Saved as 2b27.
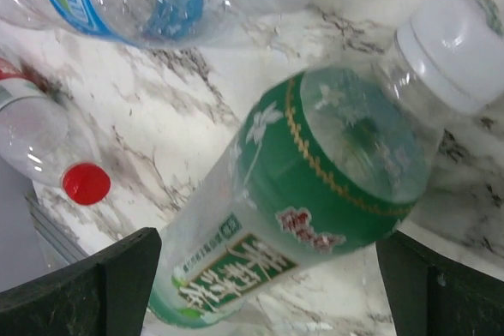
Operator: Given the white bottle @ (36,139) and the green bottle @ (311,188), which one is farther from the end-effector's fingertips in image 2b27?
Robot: The white bottle.
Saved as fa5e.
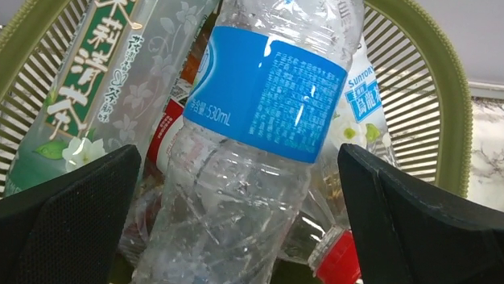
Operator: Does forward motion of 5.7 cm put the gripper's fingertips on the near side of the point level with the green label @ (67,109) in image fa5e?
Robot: No.
